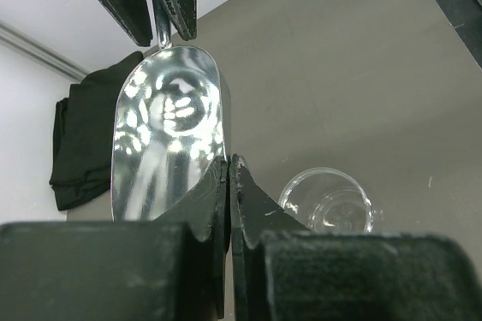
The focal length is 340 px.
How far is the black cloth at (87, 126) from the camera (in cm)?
66.3
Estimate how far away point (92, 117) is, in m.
0.650
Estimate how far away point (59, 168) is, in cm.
64.1
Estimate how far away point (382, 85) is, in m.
0.409
